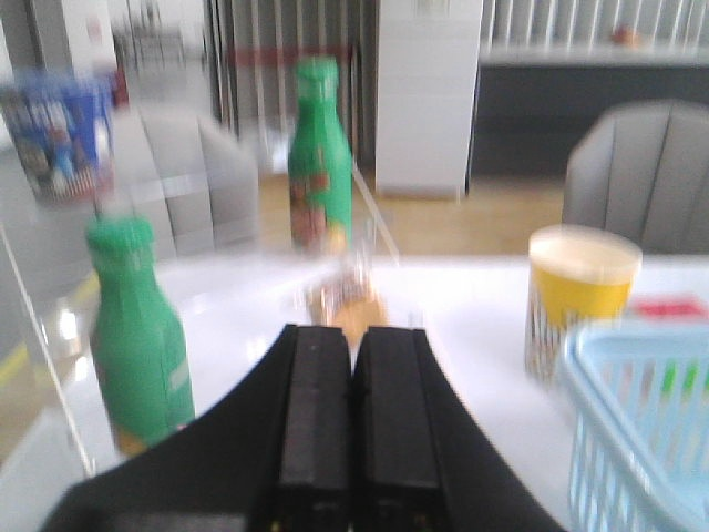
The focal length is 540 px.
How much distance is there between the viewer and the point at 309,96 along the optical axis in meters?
0.518

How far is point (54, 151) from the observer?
0.451 metres

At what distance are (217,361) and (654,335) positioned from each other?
0.511 meters

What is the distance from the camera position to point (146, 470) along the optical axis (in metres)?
0.067

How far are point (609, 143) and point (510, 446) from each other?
4.393 feet

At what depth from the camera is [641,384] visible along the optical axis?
478mm

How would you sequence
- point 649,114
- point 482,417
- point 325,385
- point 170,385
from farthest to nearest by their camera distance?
point 649,114 → point 482,417 → point 170,385 → point 325,385

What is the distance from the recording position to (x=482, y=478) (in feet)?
0.237

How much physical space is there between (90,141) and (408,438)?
461mm

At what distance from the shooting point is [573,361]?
42.7 cm

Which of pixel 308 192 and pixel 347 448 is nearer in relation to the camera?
pixel 347 448

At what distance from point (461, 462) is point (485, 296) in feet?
2.742

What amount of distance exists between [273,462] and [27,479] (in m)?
0.614

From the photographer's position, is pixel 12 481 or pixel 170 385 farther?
pixel 12 481

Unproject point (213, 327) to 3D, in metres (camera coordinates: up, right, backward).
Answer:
(-0.126, -0.208, -0.798)

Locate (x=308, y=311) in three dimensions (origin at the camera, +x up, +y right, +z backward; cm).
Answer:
(-7.1, -4.7, -54.4)

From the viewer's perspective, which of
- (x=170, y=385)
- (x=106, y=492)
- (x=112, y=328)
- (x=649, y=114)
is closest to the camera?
(x=106, y=492)

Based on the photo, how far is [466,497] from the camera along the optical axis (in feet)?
0.223

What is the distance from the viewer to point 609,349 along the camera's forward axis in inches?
18.28

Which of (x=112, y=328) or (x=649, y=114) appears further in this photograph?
(x=649, y=114)

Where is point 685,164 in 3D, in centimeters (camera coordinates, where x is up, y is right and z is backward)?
(22.1, 95.1, -158.0)

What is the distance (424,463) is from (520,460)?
22.42 inches

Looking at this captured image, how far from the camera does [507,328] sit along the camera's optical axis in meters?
0.802
